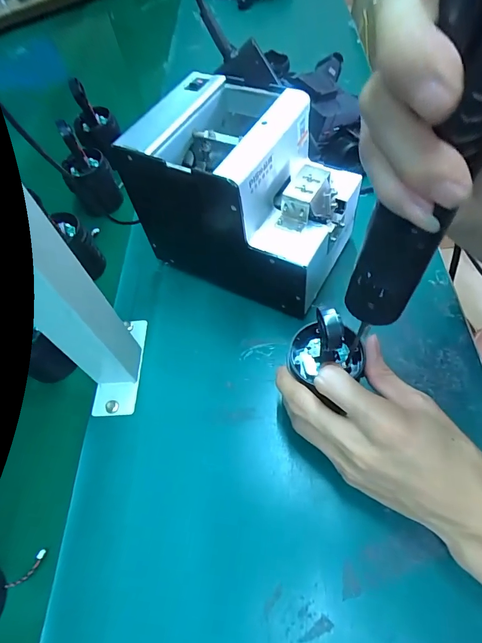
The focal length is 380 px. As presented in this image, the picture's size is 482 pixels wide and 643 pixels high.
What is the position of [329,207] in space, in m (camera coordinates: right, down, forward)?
(0.078, -0.102, 0.340)

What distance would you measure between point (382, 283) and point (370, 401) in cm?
7.4

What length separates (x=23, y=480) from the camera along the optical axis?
362 millimetres

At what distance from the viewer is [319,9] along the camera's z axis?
935 millimetres

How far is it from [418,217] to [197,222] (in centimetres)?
21.5

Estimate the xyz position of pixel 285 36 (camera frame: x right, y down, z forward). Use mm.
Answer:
(115, -733, 982)

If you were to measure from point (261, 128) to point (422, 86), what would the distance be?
8.02 inches

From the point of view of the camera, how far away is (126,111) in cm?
133.6

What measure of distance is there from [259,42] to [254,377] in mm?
940

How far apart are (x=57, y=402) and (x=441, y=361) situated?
0.379 metres

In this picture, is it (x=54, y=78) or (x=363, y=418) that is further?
(x=54, y=78)

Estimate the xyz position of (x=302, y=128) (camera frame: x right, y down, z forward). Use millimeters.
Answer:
(54, -168, 334)

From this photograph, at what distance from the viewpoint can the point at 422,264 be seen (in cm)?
18.9

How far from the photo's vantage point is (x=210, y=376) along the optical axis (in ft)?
1.362

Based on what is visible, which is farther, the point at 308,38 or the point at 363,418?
the point at 308,38

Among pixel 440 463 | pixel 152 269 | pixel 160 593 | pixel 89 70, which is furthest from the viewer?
pixel 89 70

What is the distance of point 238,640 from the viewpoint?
0.289 metres

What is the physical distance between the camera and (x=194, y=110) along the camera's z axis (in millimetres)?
323

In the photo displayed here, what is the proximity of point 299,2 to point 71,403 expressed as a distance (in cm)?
101.2

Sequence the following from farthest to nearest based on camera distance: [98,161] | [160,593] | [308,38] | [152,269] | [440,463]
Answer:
[308,38] > [98,161] > [152,269] > [160,593] > [440,463]

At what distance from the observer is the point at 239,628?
0.294 meters

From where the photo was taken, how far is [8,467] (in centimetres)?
36.1

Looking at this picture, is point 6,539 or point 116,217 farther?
point 116,217
